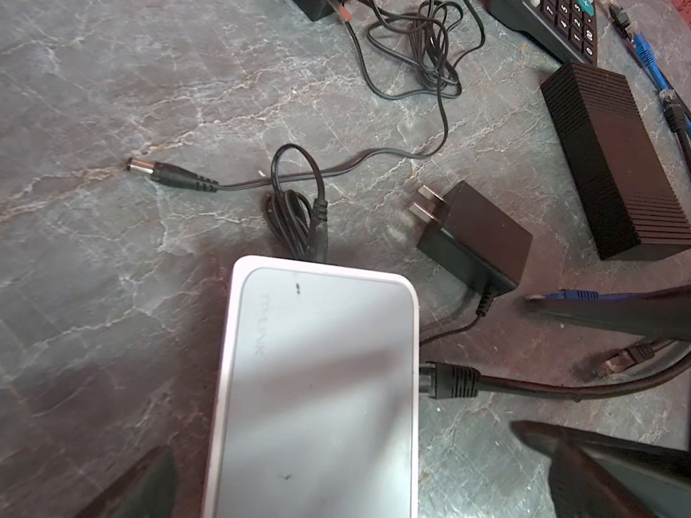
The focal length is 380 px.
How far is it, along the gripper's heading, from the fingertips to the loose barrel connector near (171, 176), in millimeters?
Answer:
97 mm along the approach axis.
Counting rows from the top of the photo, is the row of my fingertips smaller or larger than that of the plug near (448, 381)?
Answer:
The row number is larger for the fingertips.
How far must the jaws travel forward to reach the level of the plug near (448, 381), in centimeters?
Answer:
I'd say 5.3 cm.
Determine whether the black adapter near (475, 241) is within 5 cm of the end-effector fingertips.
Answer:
no
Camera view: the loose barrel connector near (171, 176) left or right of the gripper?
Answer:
That's left.
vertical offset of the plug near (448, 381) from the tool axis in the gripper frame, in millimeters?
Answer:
Move the gripper 26 mm down.
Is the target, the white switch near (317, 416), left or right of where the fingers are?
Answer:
left
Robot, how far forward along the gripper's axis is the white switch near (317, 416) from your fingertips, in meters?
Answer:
Estimated 0.028 m.
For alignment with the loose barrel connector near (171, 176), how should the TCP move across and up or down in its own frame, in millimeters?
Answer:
It's 79 mm left and 40 mm up.
